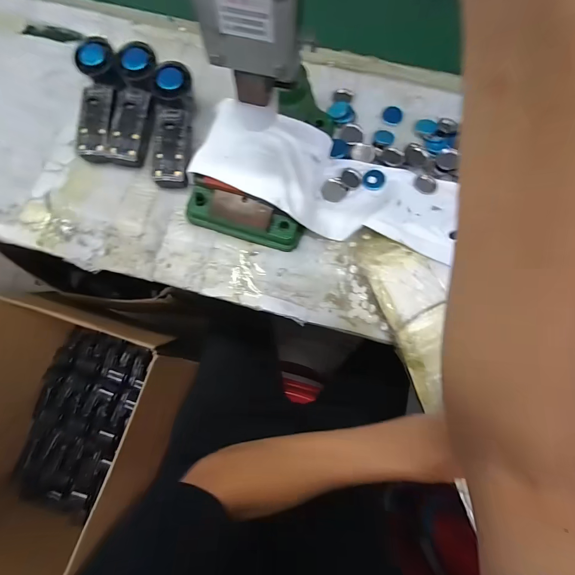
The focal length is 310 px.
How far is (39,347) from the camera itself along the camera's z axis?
36.07 inches

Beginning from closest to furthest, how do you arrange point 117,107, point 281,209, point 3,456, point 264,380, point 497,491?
point 497,491 → point 281,209 → point 117,107 → point 264,380 → point 3,456

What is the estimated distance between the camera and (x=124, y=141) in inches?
16.68

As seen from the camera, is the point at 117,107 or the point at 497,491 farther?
the point at 117,107

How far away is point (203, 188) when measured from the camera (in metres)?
0.396

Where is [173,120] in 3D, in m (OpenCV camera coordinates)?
(-0.156, -0.227, 0.417)

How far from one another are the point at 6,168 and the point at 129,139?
0.185 m

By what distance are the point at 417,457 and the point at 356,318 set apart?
0.159 metres

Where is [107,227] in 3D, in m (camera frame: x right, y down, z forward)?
(-0.240, -0.080, 0.408)

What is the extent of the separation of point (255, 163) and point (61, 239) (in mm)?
290

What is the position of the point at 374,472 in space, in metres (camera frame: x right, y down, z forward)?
(0.083, 0.176, 0.292)

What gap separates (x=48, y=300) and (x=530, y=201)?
0.926 metres

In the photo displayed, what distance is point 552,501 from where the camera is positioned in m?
0.158

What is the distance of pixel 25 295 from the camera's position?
0.712 m

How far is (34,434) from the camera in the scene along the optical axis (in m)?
0.962

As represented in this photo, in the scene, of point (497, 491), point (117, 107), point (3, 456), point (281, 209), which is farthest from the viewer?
point (3, 456)

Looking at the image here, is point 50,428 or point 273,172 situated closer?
point 273,172

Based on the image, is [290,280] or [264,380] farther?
[264,380]

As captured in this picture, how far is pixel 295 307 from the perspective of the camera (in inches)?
15.58

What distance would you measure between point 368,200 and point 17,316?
3.092ft

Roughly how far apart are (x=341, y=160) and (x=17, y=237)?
1.506 ft

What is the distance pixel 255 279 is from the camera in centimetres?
40.3

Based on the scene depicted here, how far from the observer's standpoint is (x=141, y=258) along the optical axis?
0.406 metres
